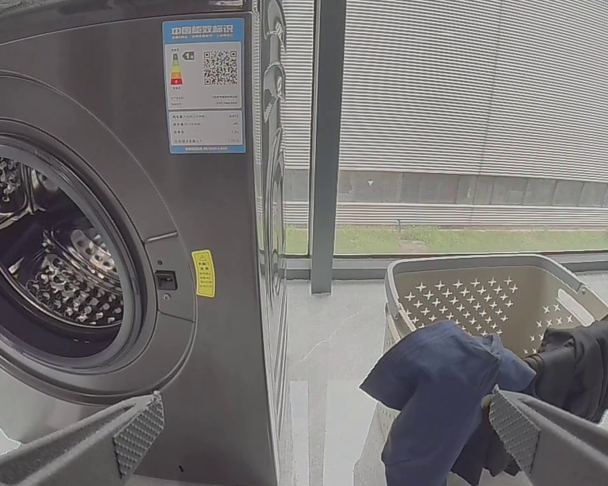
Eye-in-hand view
Question: How far apart are the surface at <176, 139> and the surface at <363, 274> in real space, point to point (inches)? Return JSON.
Answer: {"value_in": 38.7}

Question: How do the surface at <258, 19> and the surface at <363, 274> compare, which is closer to the camera? Return JSON.
Answer: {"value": "surface at <258, 19>"}

Question: Depth-wise, the surface at <360, 325> or the surface at <176, 139>: which comes first? Return JSON.
Answer: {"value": "surface at <176, 139>"}

Question: What depth does the camera see the surface at <602, 169> at (inches)? Return JSON.
Answer: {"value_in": 43.7}

Question: From where this photo was taken, how far away is the surface at <365, 99> (inches)? Return JSON.
Answer: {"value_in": 39.7}

Question: Camera-to-surface at <364, 356> range (inches)? Return JSON.
Answer: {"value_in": 34.8}

Question: How far do you reckon the surface at <602, 169> is from the surface at <360, 325> (inches)? Return JSON.
Answer: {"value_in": 46.0}

